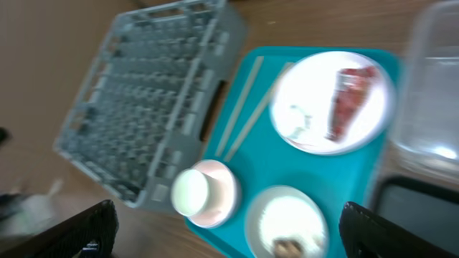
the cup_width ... 8.4 cm
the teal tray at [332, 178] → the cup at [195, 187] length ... 22.2 cm
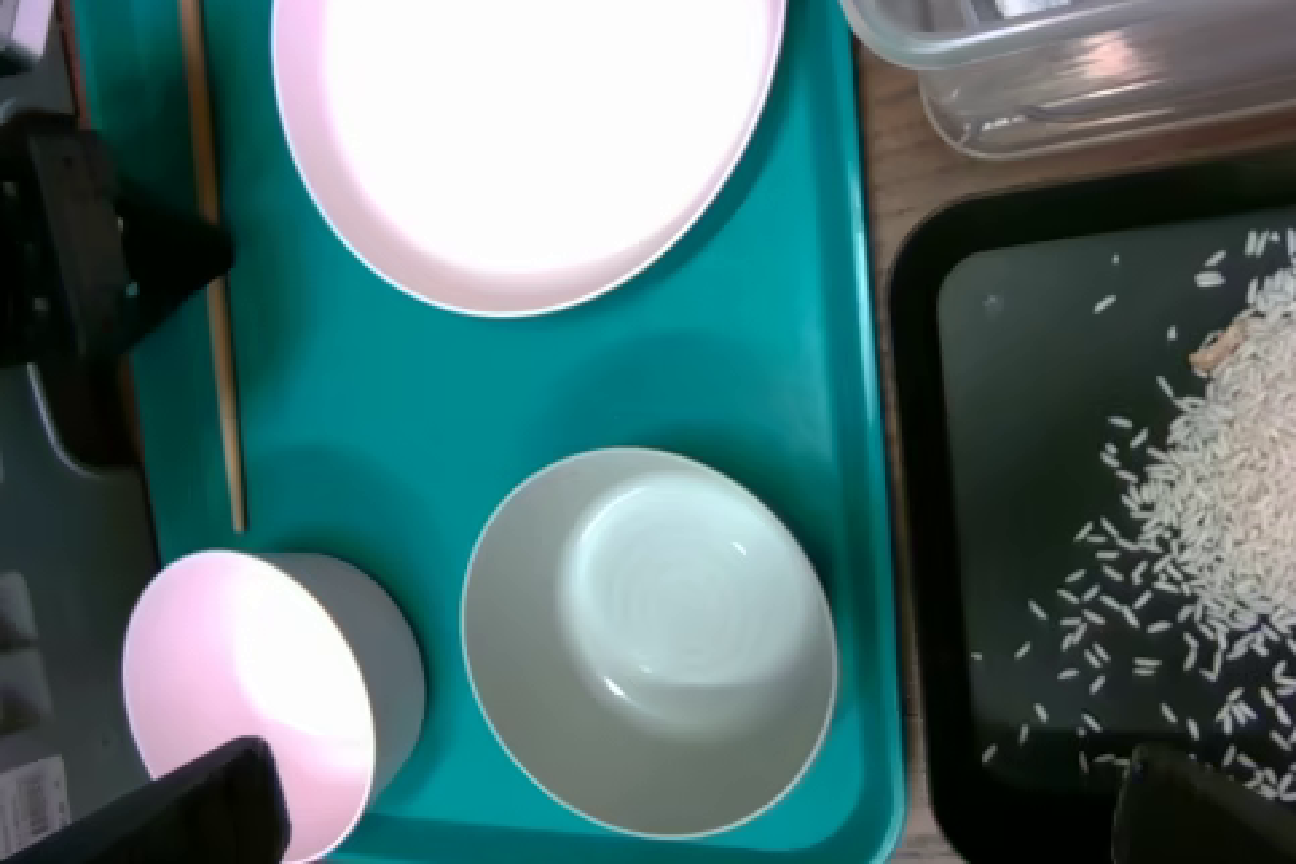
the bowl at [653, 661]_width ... 12.0 cm
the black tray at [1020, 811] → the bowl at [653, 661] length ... 12.8 cm
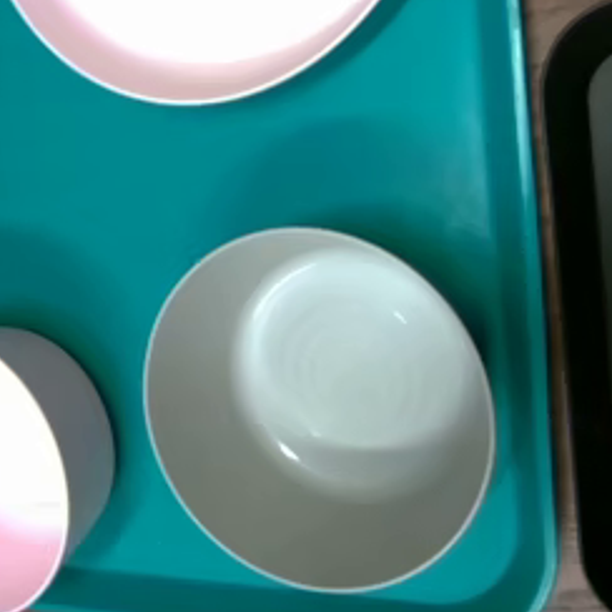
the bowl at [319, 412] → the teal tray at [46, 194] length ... 14.9 cm
